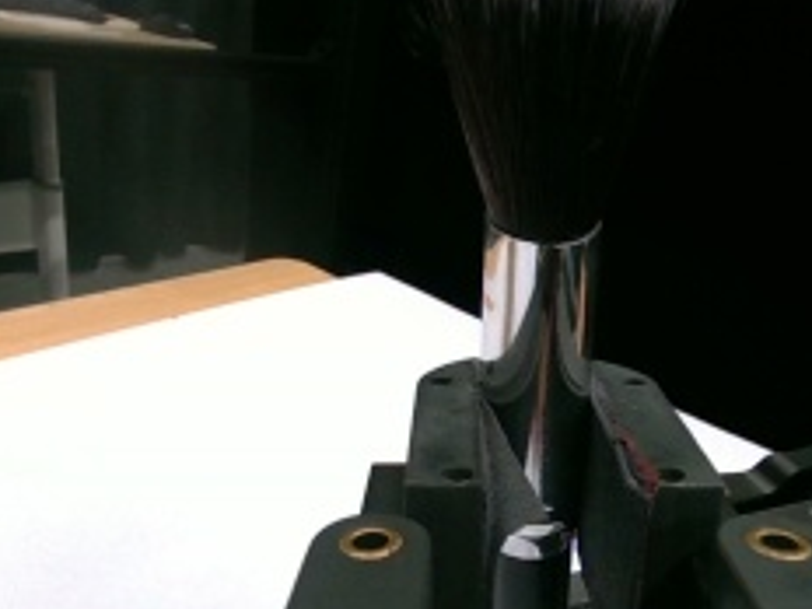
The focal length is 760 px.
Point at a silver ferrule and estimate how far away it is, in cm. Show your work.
Pixel: (540, 274)
Endpoints: (487, 364), (585, 371)
Size in the image = sqrt((585 - 487)^2 + (371 - 364)^2) = 98 px
Actual size ≈ 1.2 cm
Distance from the camera = focal length * actual size / size in the image = 760 * 1.2 / 98 = 9.3 cm
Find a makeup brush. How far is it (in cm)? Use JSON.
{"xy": [544, 29], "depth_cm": 7.1}
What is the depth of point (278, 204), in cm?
153.8
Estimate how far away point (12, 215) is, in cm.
166.2
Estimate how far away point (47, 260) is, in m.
1.692
